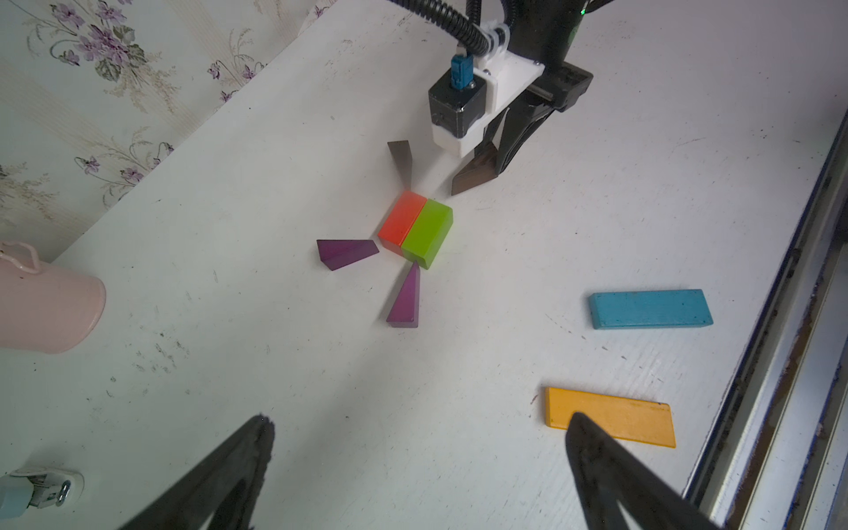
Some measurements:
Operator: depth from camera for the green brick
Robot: 30.1 cm
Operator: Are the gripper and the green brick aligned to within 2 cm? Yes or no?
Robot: no
